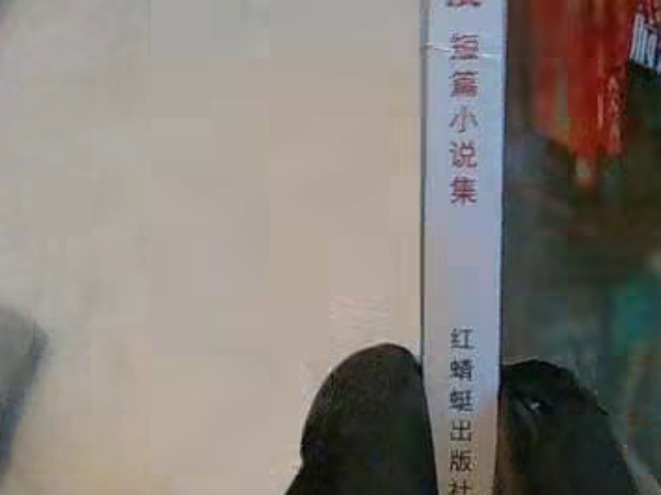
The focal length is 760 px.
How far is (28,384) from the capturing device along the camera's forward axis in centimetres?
36.7

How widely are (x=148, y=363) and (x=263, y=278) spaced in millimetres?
83

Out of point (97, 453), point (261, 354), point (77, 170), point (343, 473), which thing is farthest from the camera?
point (77, 170)

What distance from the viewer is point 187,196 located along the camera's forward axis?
503 mm

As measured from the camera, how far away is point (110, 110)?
62.3cm

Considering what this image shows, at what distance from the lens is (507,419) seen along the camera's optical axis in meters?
0.08

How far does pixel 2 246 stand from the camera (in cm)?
47.3

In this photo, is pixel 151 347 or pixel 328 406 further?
pixel 151 347

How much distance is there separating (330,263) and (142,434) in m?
0.15

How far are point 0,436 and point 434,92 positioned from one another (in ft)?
1.04

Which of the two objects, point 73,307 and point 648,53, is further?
point 73,307

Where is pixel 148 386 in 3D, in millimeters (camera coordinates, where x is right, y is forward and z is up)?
(-85, 360, -66)

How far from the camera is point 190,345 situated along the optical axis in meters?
0.38

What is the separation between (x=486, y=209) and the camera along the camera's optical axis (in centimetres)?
8.1

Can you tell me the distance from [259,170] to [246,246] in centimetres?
8.8

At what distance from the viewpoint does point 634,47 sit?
11.6 centimetres

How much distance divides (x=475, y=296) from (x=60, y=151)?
539 mm

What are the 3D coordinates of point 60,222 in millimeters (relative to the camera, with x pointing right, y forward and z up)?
(-166, 490, 14)

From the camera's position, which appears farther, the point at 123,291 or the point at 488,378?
the point at 123,291

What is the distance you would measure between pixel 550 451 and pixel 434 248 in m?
0.03

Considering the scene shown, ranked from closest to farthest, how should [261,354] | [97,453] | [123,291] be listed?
[97,453], [261,354], [123,291]

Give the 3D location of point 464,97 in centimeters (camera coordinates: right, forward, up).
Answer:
(1.4, 8.0, 1.6)

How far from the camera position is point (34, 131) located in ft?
1.98
